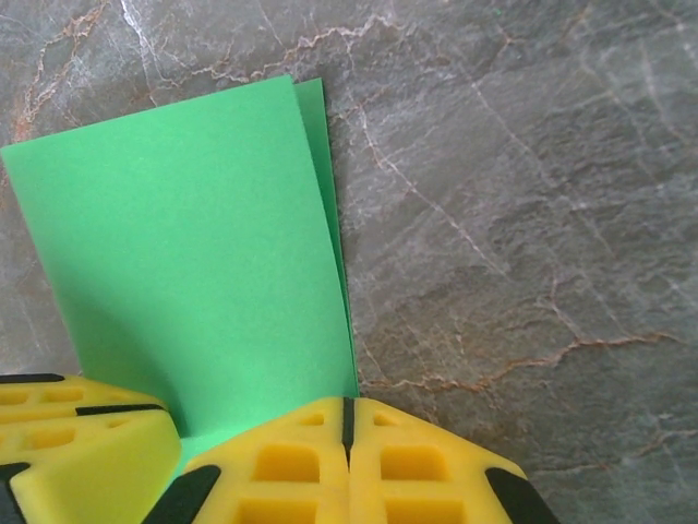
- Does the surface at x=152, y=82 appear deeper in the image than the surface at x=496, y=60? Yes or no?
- yes
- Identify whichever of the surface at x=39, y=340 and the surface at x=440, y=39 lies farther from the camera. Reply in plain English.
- The more distant is the surface at x=39, y=340.
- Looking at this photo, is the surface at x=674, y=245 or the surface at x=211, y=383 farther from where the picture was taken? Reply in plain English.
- My answer is the surface at x=211, y=383.
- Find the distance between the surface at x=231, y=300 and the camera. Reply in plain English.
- 0.101 m from the camera.
